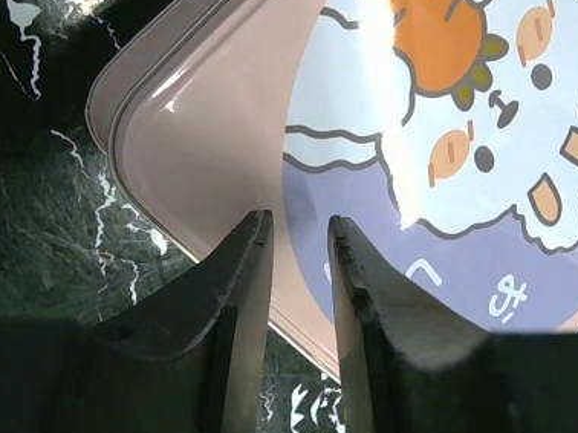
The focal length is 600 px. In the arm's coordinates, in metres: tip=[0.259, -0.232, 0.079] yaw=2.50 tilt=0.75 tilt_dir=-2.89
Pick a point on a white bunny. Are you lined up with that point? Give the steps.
White bunny: at (488, 104)
Going straight down, the gripper lands at: (283, 221)
Gap right in the image ≈ 0.068 m
Gap up in the image ≈ 0.024 m
Image right, in the arm's axes = (cos(yaw), sin(yaw)) = (cos(2.50), sin(2.50)) = (-0.801, 0.598)
Image up, in the arm's axes = (-sin(yaw), cos(yaw)) = (-0.598, -0.801)
Move = gap right * image right + gap up * image up = 0.068 * (-0.801, 0.598) + 0.024 * (-0.598, -0.801) = (-0.069, 0.021) m
New position = tip + move = (0.259, -0.232) + (-0.069, 0.021) = (0.190, -0.211) m
Distance to move = sqrt((-0.069)^2 + 0.021^2) = 0.072 m
Lined up (within 0.02 m)? 0.072 >= 0.02, so no
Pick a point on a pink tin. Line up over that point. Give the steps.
Pink tin: at (259, 20)
Going straight down, the gripper lands at: (283, 221)
Gap right in the image ≈ -0.006 m
Gap up in the image ≈ 0.051 m
Image right, in the arm's axes = (cos(yaw), sin(yaw)) = (cos(2.50), sin(2.50)) = (-0.801, 0.598)
Image up, in the arm's axes = (-sin(yaw), cos(yaw)) = (-0.598, -0.801)
Move = gap right * image right + gap up * image up = -0.006 * (-0.801, 0.598) + 0.051 * (-0.598, -0.801) = (-0.026, -0.044) m
New position = tip + move = (0.259, -0.232) + (-0.026, -0.044) = (0.233, -0.276) m
Distance to move = sqrt((-0.026)^2 + (-0.044)^2) = 0.051 m
Lined up before moving (within 0.02 m)? 0.051 >= 0.02, so no
